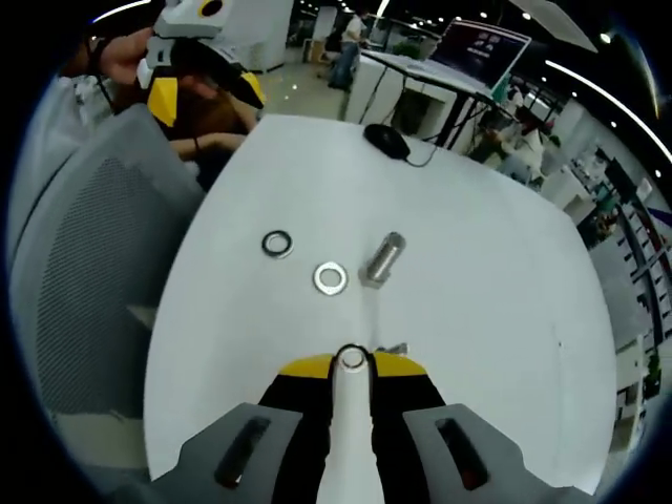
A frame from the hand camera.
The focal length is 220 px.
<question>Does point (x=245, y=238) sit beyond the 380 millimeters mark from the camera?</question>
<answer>no</answer>
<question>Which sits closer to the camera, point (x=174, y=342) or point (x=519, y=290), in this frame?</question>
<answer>point (x=174, y=342)</answer>
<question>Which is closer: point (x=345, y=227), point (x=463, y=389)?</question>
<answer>point (x=463, y=389)</answer>
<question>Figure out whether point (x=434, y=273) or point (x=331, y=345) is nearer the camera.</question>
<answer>point (x=331, y=345)</answer>
